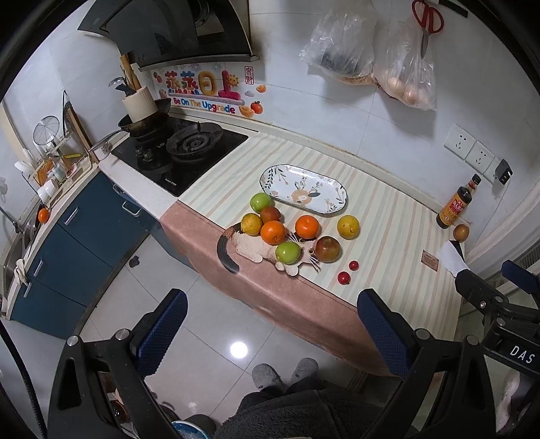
Operator: Holding which one near the lens would still let the robot see more of the scene, the brown pomegranate or the empty oval patterned plate @ (332,200)?
Robot: the brown pomegranate
Operator: If each had a box made to fit it snugly and you swapped their boxes, which would rattle around loosely, the brown pomegranate or the empty oval patterned plate @ (332,200)?
Robot: the brown pomegranate
